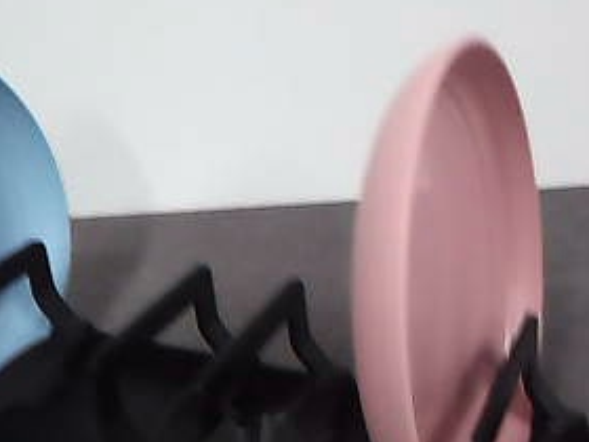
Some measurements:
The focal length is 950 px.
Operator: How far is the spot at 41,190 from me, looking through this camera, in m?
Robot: 0.568 m.
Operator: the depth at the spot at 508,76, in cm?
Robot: 39.9 cm.
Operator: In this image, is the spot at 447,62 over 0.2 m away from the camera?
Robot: Yes.
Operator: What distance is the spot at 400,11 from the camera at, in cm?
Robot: 71.4 cm.
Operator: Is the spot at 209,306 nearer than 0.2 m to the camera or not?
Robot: No.
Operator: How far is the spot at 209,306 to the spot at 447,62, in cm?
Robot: 21.8 cm.
